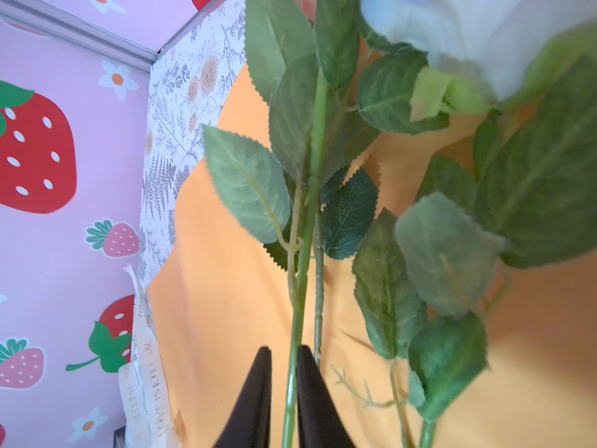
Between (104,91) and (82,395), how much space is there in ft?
1.804

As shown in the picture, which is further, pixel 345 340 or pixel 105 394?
pixel 105 394

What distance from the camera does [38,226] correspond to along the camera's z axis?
1.290 feet

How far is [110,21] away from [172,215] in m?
0.310

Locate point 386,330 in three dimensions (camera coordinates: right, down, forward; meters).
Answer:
(0.036, 0.042, 0.109)

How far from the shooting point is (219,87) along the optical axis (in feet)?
0.828

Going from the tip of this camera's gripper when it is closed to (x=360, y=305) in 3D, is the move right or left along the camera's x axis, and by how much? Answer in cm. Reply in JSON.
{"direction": "right", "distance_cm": 3.4}

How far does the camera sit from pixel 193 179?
26.6 cm

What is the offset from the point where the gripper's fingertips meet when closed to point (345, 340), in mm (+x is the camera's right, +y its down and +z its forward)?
(33, 14, 52)

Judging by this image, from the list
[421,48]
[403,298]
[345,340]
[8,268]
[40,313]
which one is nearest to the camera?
[421,48]

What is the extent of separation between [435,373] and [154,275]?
396mm

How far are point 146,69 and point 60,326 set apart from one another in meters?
0.473

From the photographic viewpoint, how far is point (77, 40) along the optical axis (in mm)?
378

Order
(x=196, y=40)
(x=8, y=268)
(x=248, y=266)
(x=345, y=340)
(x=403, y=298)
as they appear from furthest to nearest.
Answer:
(x=8, y=268) > (x=196, y=40) > (x=248, y=266) > (x=345, y=340) > (x=403, y=298)

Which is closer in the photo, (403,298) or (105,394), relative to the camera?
(403,298)

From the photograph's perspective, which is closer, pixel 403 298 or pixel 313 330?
pixel 403 298

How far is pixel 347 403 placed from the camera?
14.6 cm

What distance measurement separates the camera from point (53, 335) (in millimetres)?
430

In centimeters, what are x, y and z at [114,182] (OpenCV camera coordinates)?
(-35.4, -7.4, 45.9)

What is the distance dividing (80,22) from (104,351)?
55.7 cm

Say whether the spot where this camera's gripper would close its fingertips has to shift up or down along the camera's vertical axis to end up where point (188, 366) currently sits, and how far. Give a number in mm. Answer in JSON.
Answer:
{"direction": "down", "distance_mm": 107}

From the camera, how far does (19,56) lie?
0.349 metres

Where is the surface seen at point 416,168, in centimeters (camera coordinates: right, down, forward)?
(5.5, -2.5, 12.2)

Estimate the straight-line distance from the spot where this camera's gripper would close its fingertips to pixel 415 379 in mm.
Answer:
56

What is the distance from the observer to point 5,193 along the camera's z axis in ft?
1.183

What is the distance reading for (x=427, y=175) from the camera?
107 mm

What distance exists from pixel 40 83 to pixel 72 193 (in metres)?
0.167
